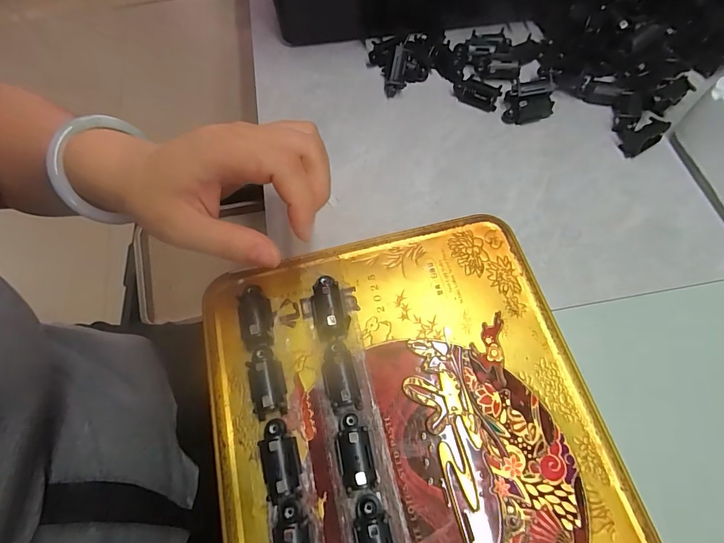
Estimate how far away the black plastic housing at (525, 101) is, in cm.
29.2
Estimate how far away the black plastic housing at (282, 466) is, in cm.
18.5
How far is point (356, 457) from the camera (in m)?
0.179
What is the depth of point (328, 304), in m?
0.210
